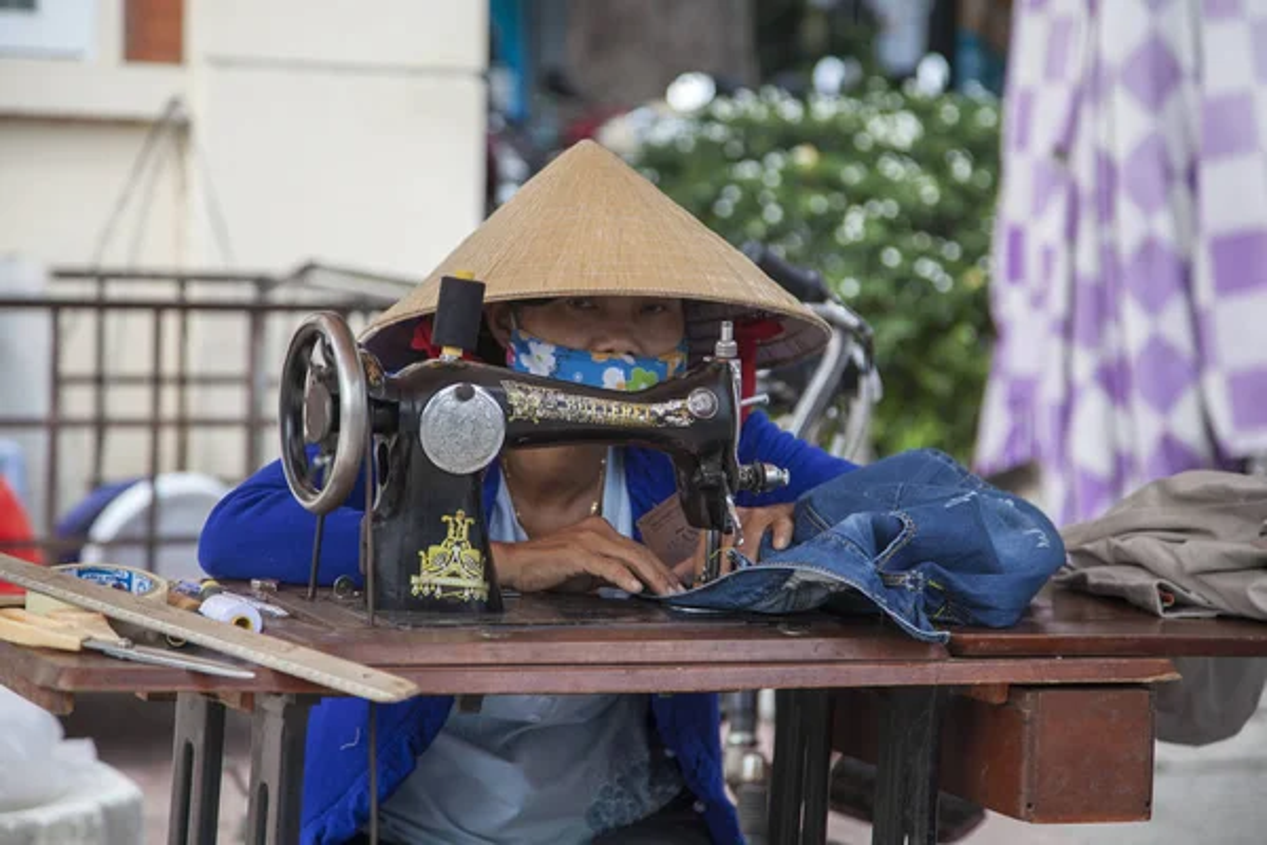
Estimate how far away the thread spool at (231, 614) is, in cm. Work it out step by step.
Opposite edges: (200, 603), (263, 622)
Real span ~ 7.0 cm
Span in the image = sqrt((263 - 200)**2 + (622 - 603)**2) = 66 px
Focal length ~ 3970 px
Depth = focal length * real span / span in the image = 3970 * 7.0 / 66 = 421.1 cm
